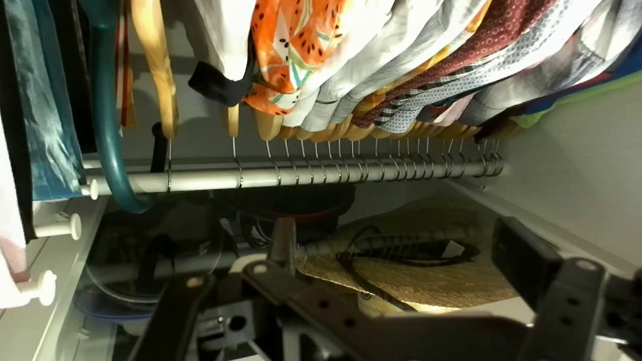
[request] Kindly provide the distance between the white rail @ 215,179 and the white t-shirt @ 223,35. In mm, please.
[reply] Around 217 mm.
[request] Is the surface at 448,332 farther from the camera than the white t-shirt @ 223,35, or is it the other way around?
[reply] The white t-shirt @ 223,35, it's more distant.
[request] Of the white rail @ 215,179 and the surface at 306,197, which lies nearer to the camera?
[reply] The white rail @ 215,179, I think.
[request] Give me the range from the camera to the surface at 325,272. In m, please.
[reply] 0.530 m from the camera.
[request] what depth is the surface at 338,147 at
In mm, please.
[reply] 548 mm from the camera.
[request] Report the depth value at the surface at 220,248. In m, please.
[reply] Close to 0.513 m.
